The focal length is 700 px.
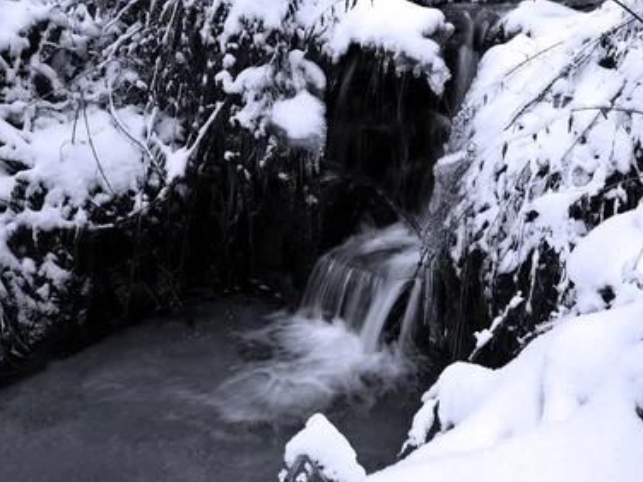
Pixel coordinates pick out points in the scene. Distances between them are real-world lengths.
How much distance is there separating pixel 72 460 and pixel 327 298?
2.09m

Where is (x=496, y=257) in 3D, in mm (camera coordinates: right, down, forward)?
(902, 84, 3527)

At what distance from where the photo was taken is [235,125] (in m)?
5.23

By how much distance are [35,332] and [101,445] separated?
3.72ft

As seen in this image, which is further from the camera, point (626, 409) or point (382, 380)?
point (382, 380)

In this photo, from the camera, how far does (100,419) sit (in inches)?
175

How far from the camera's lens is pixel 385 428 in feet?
14.1

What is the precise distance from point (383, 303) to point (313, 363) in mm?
647

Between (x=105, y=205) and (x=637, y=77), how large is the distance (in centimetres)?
372

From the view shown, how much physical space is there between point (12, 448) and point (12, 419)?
0.28m

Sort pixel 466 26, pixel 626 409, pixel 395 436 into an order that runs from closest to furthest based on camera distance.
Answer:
pixel 626 409 → pixel 395 436 → pixel 466 26

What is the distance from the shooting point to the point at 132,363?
4.99 metres

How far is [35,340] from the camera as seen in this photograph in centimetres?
495

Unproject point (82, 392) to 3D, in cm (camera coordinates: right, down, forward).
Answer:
(-154, 98, 470)

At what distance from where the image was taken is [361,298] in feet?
16.9

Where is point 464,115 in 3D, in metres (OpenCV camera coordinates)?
(0.68, -0.60, 3.28)

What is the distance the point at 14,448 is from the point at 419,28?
3.63 m

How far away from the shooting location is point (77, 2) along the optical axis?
553 centimetres

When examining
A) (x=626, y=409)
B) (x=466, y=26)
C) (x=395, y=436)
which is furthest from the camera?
(x=466, y=26)

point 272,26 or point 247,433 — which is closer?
point 247,433

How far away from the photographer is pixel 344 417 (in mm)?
4415

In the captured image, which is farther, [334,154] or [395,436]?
[334,154]

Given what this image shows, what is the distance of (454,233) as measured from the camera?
12.8 feet
